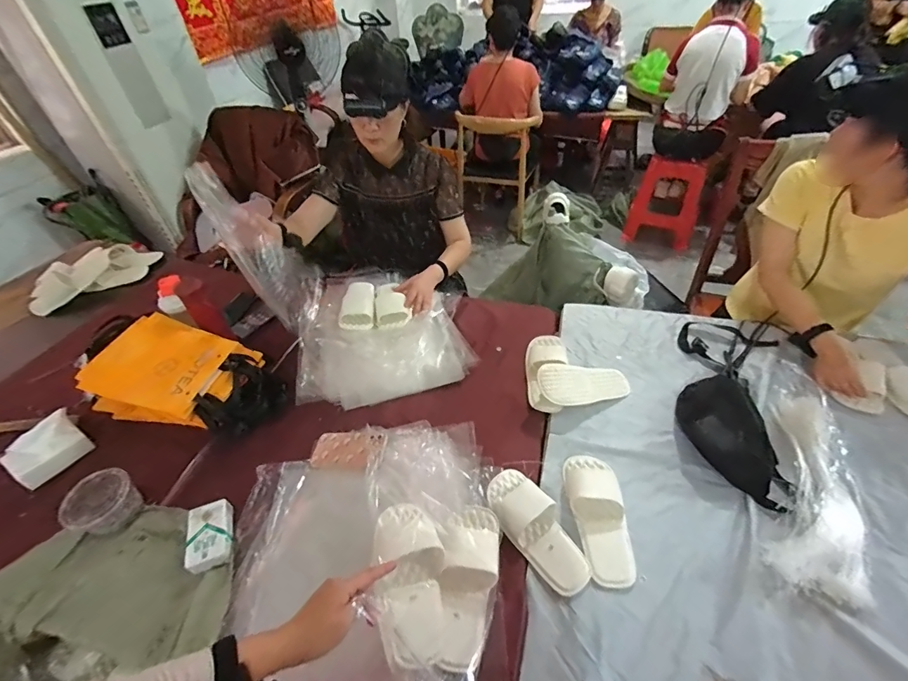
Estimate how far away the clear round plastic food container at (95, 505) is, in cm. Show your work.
Edge pixels: (59, 505), (144, 504)
Real size ≈ 16.7 cm
Size in pixels = √((144 − 59)² + (505 − 504)²) = 85 px
Focal length ≈ 410 px
Depth = focal length × real size / size in pixels = 410 × 16.7 / 85 = 80.6 cm
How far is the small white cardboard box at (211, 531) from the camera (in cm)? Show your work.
Edge pixels: (212, 502), (206, 571)
Real size ≈ 12.9 cm
Size in pixels = √((212 − 206)² + (571 − 502)²) = 69 px
Depth = focal length × real size / size in pixels = 410 × 12.9 / 69 = 76.7 cm
